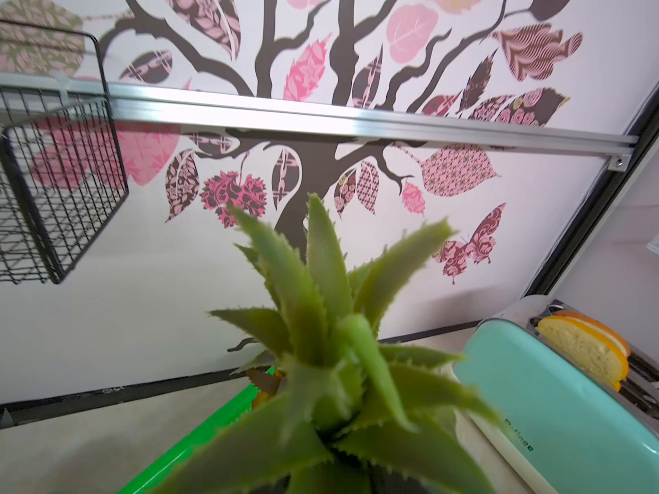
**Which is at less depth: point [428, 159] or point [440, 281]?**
point [428, 159]

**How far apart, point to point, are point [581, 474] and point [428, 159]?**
roughly 44.2 cm

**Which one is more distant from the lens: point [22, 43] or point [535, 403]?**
point [535, 403]

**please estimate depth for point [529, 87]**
roughly 41.5 cm

